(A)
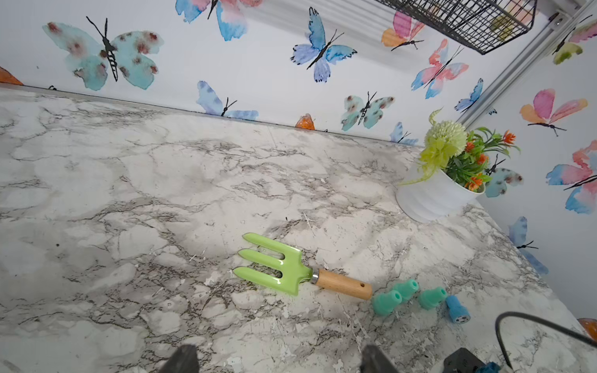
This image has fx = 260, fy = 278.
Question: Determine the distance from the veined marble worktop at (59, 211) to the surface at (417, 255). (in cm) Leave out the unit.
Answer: 54.9

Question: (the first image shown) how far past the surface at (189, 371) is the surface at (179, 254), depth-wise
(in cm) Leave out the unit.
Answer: 22.5

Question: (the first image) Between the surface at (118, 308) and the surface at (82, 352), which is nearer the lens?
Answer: surface at (82, 352)

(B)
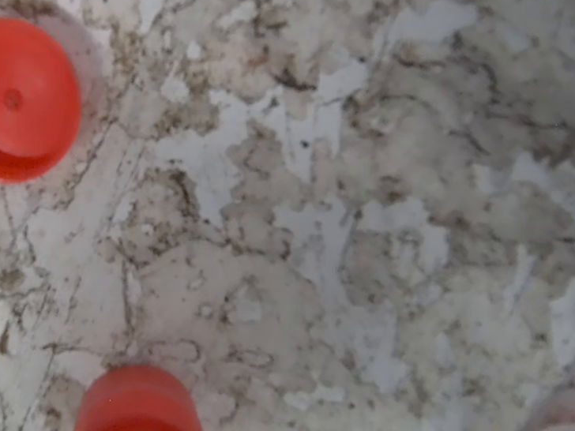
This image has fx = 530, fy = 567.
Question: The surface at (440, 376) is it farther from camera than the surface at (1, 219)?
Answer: yes

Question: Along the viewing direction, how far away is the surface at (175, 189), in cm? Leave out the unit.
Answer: 10.2

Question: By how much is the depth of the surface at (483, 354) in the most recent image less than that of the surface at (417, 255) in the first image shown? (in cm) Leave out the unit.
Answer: 37.4

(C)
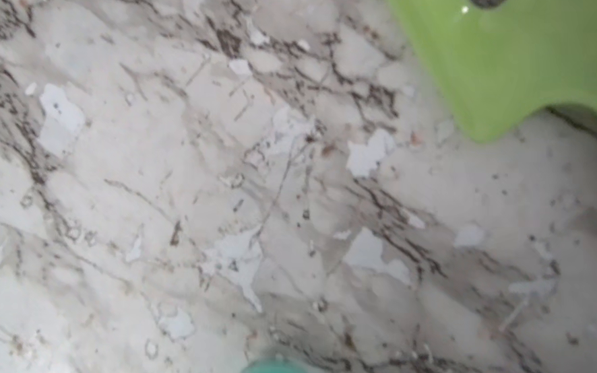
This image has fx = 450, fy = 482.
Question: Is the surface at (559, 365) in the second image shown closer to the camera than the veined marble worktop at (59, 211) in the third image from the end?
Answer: yes

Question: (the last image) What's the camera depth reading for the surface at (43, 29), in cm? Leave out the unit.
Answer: 11.7

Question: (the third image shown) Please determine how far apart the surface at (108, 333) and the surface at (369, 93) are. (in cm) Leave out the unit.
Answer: 8.9

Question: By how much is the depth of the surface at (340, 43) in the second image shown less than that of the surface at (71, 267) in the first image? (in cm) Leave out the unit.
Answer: 14.4

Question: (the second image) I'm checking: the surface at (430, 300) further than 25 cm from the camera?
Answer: no

